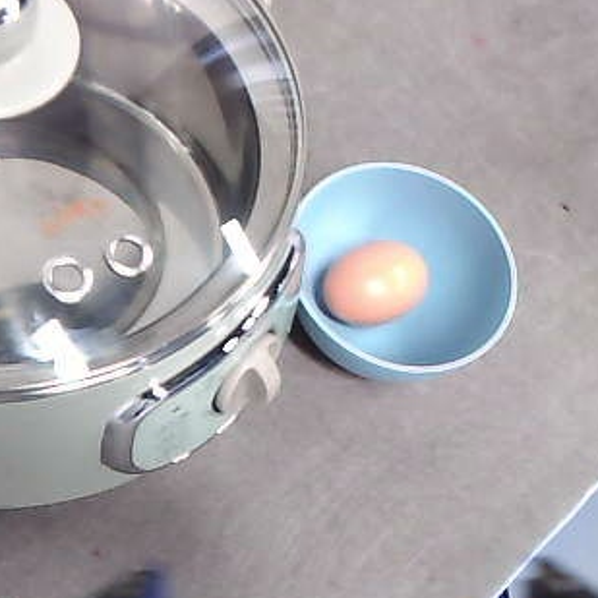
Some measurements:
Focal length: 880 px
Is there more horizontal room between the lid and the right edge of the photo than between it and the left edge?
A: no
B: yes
B
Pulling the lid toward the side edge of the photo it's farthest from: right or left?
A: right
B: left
A
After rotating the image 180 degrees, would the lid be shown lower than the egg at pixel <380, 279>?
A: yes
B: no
A
